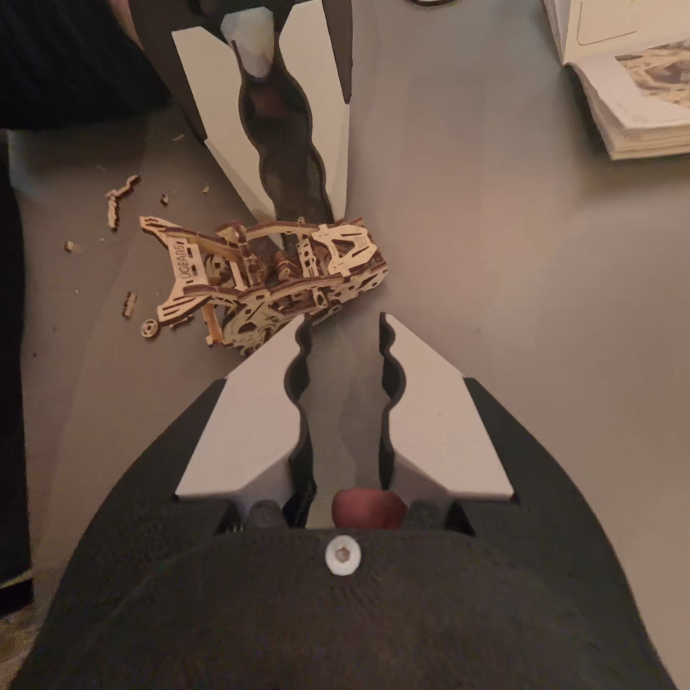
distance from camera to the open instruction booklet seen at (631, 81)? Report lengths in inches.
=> 5.9 in.
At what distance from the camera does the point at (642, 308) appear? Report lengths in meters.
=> 0.140 m.
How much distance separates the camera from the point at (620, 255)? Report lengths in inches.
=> 5.8 in.
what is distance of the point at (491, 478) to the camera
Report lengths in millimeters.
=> 65 mm.
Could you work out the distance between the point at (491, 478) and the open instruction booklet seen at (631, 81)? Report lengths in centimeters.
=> 21.4 cm.
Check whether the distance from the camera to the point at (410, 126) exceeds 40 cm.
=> No.
